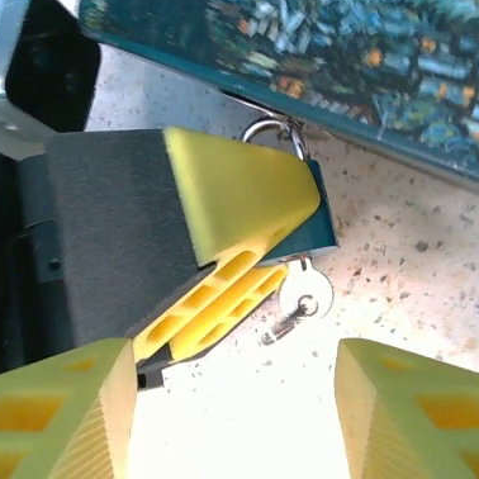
Prompt: Is the gripper currently to the right of the tin at [430, 23], so that it must move left? Return a boolean.
Response: false

Prompt: how far from the padlock at [322, 226] are the gripper tips right now
In inches, please.
Response: Distance is 1.9 in.

Prompt: how far forward must the claw go to be level with the tin at [430, 23]
In inches, please.
Response: 0.9 in more.

